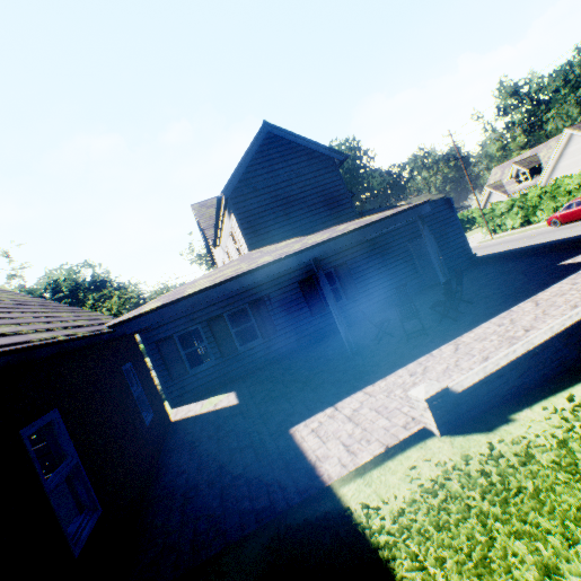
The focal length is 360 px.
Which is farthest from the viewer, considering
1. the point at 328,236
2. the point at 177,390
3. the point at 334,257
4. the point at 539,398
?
the point at 334,257

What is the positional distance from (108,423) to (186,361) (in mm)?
7299

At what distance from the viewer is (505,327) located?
774 cm

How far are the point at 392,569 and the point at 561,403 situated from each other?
3.45 metres

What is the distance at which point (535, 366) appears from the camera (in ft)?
18.8

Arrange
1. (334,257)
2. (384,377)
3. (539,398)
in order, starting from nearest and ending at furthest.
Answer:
(539,398) < (384,377) < (334,257)

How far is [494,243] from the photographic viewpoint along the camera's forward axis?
33014mm

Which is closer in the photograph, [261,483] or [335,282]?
[261,483]

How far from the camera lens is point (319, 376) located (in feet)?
33.2

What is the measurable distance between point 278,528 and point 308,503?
0.54 metres

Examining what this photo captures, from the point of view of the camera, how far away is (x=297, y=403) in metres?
8.77

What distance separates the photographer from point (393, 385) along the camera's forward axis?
7.37 meters

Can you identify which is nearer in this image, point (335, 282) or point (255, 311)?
point (255, 311)

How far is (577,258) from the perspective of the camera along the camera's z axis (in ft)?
34.7

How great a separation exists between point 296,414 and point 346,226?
6.31m

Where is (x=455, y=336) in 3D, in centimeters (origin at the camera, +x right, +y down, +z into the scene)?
(400, 111, 856)

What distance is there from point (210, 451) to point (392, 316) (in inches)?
326

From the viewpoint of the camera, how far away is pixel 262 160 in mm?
15306

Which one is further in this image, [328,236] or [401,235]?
[401,235]

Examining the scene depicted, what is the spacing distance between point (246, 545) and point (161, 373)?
33.6ft

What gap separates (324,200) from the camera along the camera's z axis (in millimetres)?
15810

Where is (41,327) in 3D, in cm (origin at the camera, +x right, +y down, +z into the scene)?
(-416, 61, 634)

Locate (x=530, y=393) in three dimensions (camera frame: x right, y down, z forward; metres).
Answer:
(3.87, 1.64, 5.63)
